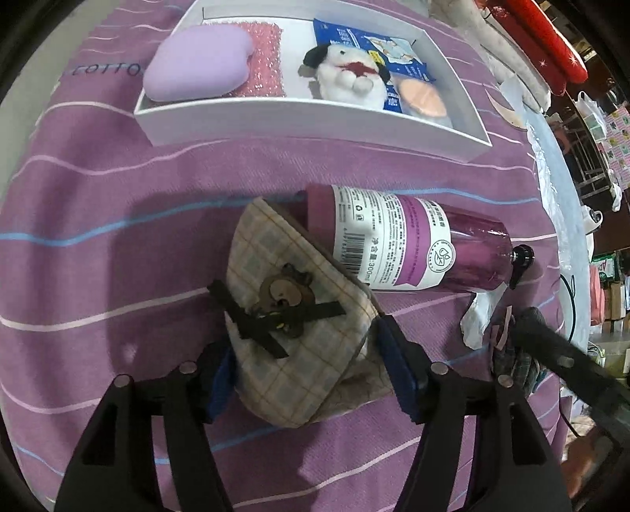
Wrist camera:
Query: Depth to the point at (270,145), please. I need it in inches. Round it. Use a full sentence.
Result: In camera coordinates, the point at (270,145) has a depth of 5 inches.
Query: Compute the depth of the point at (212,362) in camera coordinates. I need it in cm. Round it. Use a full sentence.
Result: The estimated depth of the point at (212,362) from the camera is 8 centimeters.
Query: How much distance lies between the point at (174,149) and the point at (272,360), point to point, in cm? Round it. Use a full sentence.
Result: Going straight from the point at (174,149) to the point at (272,360) covers 13 centimeters.
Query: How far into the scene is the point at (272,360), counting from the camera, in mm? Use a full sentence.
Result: Relative to the camera, the point at (272,360) sits at a depth of 86 millimeters.
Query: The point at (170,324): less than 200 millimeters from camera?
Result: yep
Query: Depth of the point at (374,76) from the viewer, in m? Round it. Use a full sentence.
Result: From the viewpoint of this photo, the point at (374,76) is 0.13 meters away.
